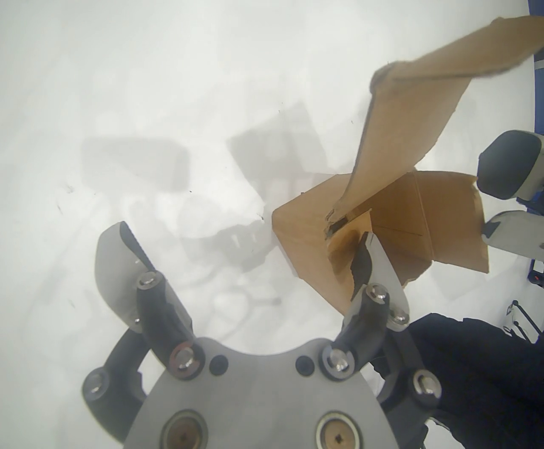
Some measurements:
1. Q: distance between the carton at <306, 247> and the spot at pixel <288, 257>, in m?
0.061m
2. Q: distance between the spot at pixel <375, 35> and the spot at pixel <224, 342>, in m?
0.341m
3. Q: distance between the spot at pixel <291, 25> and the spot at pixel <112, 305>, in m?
0.235m
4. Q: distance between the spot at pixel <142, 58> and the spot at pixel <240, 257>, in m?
0.170m
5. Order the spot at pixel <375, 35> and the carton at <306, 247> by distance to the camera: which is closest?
the carton at <306, 247>
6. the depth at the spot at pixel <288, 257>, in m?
0.198m
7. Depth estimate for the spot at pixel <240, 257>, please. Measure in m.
0.187m
